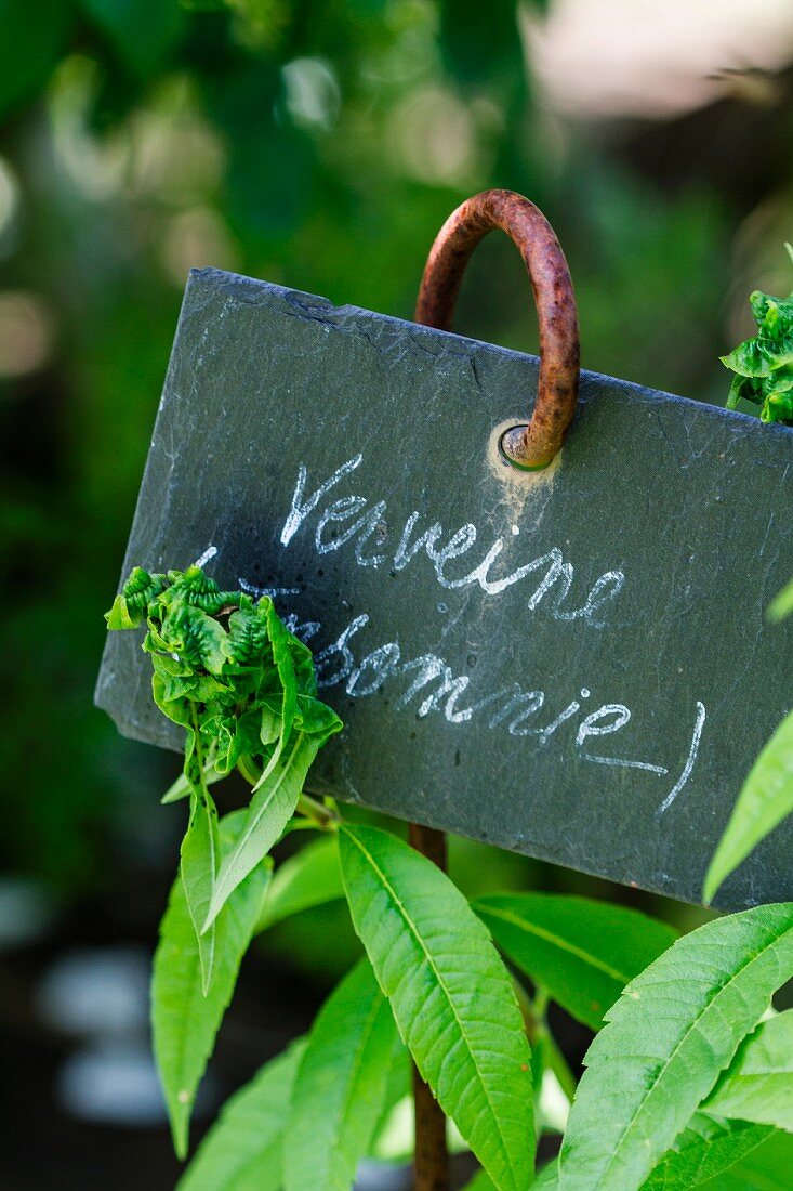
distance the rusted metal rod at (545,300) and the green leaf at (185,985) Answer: The distance is about 144 mm.
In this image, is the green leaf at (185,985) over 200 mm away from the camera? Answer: Yes.
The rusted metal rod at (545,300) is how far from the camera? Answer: Maybe 286 mm.
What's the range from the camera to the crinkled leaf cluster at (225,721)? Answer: Its depth is about 292 mm.
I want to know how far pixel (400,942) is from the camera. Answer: It's roughly 294 mm from the lens.
